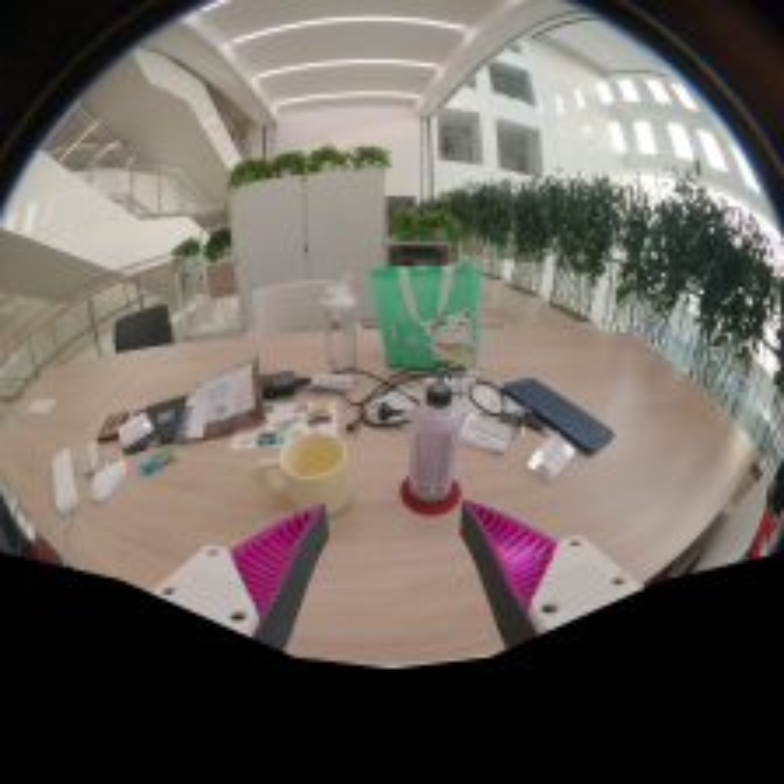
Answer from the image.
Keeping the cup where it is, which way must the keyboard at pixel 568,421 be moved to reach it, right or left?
left
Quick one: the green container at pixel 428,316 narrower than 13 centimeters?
No.
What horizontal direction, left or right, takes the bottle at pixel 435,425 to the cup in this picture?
left
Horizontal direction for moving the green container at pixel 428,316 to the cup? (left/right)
left
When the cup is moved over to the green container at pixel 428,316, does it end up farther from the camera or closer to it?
farther
